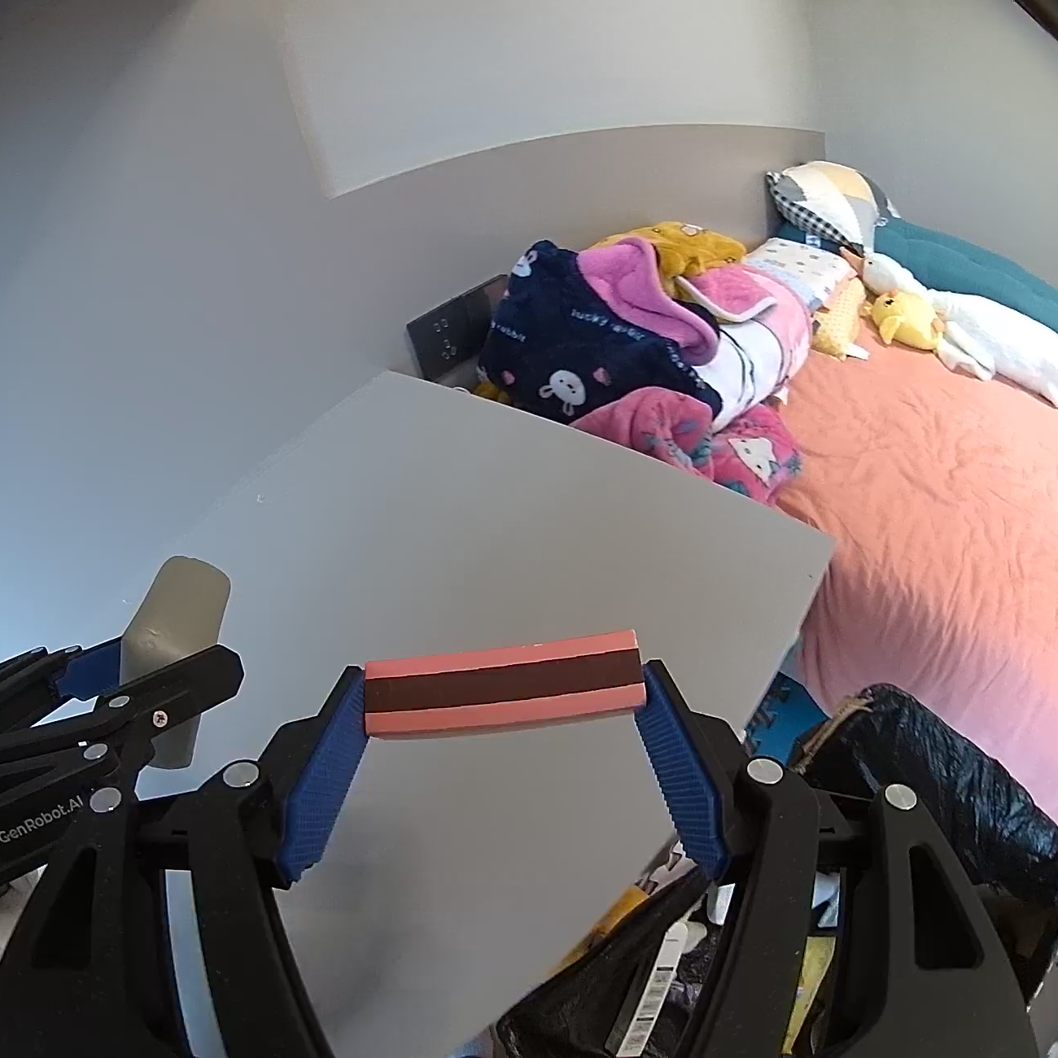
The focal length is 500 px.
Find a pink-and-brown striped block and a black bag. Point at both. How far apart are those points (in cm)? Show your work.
Pink-and-brown striped block: at (595, 674), depth ≈ 10.7 cm
Black bag: at (880, 740), depth ≈ 28.9 cm
Difference across the image ≈ 30.1 cm
Depth difference = 28.9 - 10.7 = 18.2 cm
Total distance = √(difference across the image² + depth difference²) = √(30.1² + 18.2²) = 35.2 cm
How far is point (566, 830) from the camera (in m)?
0.207
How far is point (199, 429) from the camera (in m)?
0.416
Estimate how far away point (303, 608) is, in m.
0.332
